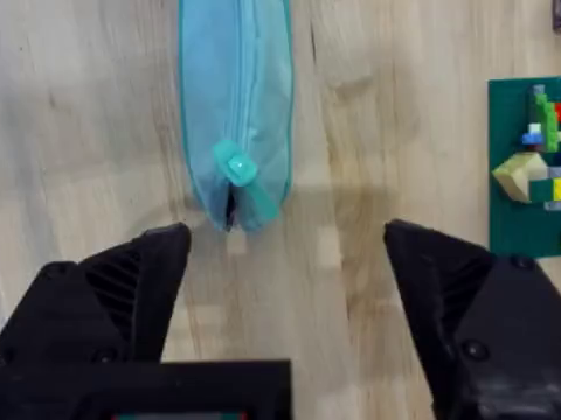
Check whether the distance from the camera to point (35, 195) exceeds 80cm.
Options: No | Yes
No
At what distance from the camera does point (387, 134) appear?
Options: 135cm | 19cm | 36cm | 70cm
36cm
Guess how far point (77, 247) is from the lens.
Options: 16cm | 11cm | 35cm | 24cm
35cm
